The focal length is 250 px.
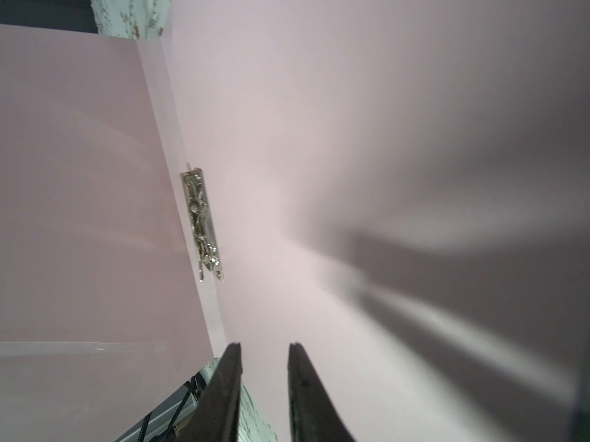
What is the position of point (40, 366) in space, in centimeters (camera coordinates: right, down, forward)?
(-18.1, 9.8, 15.7)

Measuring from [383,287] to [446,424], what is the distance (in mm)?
45

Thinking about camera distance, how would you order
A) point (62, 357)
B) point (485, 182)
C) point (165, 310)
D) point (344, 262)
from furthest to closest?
1. point (165, 310)
2. point (62, 357)
3. point (344, 262)
4. point (485, 182)

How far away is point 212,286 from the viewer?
24.2 centimetres

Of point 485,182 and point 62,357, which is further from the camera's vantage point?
point 62,357

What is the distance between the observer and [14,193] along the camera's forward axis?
141mm

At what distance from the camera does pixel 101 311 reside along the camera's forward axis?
181 mm

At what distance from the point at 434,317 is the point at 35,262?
233 millimetres

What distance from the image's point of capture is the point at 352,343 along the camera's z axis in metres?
0.11

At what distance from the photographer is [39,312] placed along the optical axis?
0.15 meters

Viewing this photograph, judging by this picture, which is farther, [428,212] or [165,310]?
[165,310]

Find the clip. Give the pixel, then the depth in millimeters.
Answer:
(201,222), 204 millimeters

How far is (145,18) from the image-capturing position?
0.20 meters

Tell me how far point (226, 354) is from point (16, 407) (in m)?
0.20

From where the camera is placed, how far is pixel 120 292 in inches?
7.47

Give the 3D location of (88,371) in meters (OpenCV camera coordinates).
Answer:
(-0.162, 0.110, 0.177)

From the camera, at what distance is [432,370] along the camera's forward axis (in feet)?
0.29
